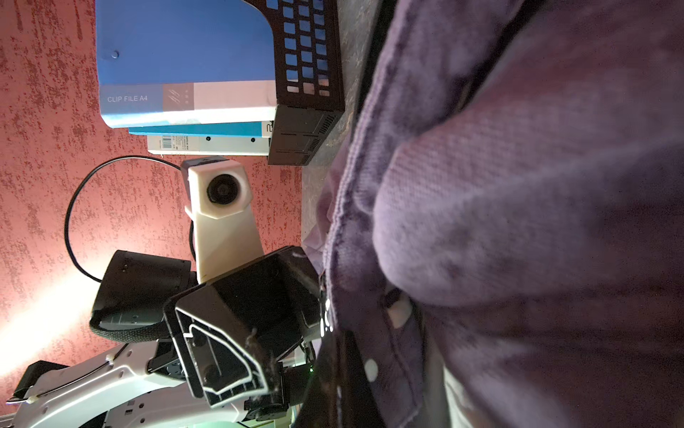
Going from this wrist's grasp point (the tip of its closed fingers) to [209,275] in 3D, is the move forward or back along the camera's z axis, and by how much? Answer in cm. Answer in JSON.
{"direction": "forward", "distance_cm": 9.0}

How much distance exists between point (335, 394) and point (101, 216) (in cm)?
79.4

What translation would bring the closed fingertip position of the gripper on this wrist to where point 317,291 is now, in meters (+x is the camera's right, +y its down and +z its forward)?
(-0.014, -0.002, 0.062)

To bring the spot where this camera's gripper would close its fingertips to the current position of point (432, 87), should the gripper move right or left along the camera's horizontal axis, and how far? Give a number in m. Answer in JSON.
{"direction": "right", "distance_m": 0.022}

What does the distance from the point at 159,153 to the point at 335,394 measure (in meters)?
0.572

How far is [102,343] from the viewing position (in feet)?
2.251

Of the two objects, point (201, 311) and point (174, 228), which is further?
point (174, 228)

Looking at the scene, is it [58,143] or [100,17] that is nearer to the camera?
[100,17]

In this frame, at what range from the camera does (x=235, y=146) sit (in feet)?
1.690

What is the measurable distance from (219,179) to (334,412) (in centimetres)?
15.4

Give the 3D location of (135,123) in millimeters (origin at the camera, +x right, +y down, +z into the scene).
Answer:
(-290, -117, 342)

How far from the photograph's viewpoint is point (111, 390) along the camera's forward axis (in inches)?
10.78

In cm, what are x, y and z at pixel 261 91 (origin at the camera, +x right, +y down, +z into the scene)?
(-10.5, -15.4, 33.0)

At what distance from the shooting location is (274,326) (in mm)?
190

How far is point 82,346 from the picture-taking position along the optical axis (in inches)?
26.55

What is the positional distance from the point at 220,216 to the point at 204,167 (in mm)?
34

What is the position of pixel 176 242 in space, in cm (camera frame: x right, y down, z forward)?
(-44.4, 8.0, 65.9)

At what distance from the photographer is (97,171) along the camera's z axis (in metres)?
0.572

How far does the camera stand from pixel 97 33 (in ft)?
1.065

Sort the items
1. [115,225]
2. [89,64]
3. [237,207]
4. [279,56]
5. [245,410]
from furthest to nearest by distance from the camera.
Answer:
[115,225], [89,64], [245,410], [279,56], [237,207]

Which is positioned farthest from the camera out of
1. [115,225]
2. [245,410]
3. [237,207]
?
[115,225]

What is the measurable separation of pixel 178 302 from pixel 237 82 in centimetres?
28.4

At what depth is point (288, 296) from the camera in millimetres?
202

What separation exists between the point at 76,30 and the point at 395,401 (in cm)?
83.6

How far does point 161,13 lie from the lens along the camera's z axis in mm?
335

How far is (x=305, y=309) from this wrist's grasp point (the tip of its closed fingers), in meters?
0.100
